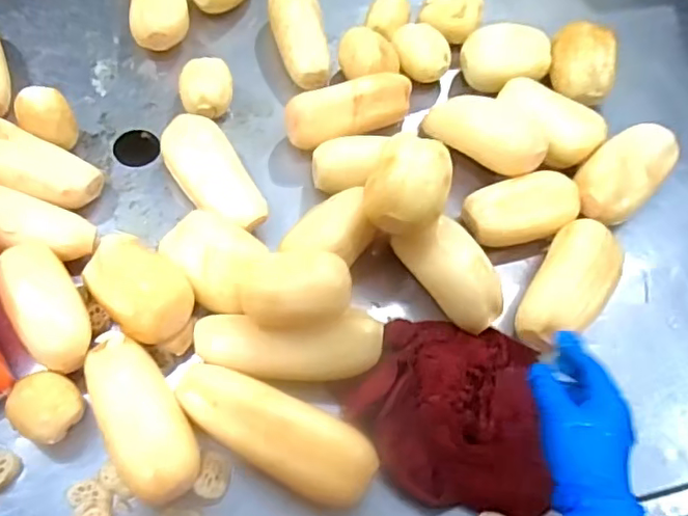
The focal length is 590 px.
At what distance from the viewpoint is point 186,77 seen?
73.5cm

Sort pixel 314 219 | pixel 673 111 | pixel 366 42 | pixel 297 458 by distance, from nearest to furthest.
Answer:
pixel 297 458 → pixel 314 219 → pixel 366 42 → pixel 673 111

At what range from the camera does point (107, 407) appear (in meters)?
0.497

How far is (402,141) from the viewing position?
60.8 centimetres

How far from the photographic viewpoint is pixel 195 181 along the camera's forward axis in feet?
2.174

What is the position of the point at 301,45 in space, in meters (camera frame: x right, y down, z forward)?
(-0.061, -0.273, 0.785)

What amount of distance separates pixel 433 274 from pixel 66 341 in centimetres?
37.4

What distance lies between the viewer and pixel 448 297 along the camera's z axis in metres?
0.627

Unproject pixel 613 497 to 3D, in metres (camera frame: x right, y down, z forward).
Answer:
(0.189, 0.173, 0.441)

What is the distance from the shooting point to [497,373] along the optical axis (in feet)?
2.016

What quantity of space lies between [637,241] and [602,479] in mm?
363

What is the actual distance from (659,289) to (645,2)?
0.488 metres

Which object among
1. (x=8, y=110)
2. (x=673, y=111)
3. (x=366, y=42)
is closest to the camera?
(x=8, y=110)

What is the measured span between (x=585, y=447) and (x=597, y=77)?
1.651ft

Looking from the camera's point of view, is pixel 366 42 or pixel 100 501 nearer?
pixel 100 501

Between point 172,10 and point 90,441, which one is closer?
point 90,441

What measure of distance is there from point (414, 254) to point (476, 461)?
20.9cm

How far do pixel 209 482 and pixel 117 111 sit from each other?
1.607 ft

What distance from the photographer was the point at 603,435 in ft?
1.568

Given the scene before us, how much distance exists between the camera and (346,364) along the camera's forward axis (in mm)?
565

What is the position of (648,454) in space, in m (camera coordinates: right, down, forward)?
(0.295, 0.197, 0.618)

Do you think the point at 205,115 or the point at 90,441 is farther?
the point at 205,115

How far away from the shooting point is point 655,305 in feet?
2.291
